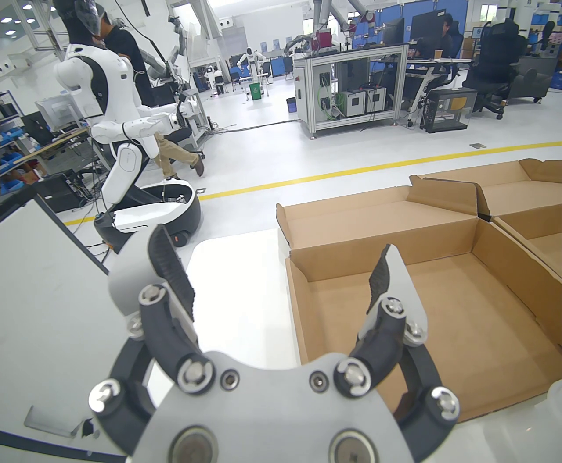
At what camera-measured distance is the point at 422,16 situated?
2002 mm

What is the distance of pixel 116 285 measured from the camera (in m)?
0.08

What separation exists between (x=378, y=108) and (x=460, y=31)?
8.057 ft

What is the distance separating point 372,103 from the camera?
2.55 m

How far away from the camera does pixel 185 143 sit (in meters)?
2.93

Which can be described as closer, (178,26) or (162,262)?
(162,262)

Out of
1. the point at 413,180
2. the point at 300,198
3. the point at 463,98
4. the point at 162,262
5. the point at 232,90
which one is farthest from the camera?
the point at 232,90

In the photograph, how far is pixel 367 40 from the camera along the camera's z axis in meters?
2.61

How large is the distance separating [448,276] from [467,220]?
9.3 cm

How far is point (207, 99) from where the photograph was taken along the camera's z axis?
5.78m

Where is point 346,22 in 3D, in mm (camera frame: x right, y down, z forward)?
(955, -2802, 2584)

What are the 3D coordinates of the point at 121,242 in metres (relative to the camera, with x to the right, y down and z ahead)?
(-1.056, 0.057, 1.427)

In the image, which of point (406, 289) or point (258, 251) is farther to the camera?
point (258, 251)

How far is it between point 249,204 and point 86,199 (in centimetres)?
224.1

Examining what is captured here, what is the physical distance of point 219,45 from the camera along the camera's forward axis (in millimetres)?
5187

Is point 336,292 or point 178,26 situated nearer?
point 336,292

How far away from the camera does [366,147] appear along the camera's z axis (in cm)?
231.2

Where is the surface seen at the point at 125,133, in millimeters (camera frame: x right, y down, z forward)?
(-758, -517, 1035)

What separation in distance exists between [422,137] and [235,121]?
3.35m

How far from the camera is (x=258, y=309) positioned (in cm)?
34.9

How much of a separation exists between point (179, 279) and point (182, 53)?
15.533 ft

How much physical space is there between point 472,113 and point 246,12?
5.37m

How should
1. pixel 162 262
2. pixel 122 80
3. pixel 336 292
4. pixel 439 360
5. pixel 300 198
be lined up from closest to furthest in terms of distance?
pixel 162 262, pixel 439 360, pixel 336 292, pixel 122 80, pixel 300 198
